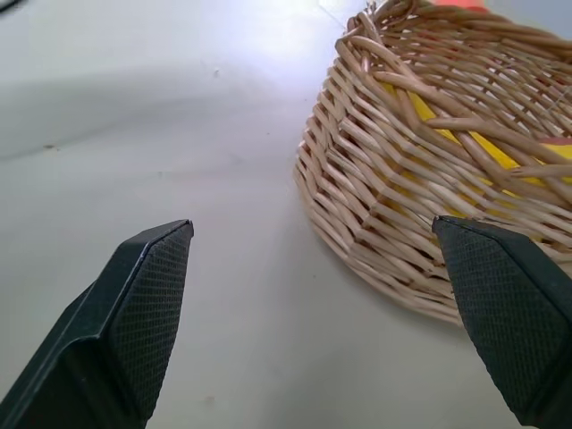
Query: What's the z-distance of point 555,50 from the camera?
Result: The camera is 23.0 centimeters from point 555,50.
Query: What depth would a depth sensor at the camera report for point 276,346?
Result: Point 276,346 sits about 15.8 centimeters away.
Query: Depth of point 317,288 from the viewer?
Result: Close to 18.6 centimeters.
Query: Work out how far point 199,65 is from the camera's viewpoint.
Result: I'd say 32.6 centimeters.
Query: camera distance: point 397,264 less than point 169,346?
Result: No.
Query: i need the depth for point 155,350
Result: Around 7.2 centimeters.
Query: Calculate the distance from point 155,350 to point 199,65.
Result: It's about 30.7 centimeters.
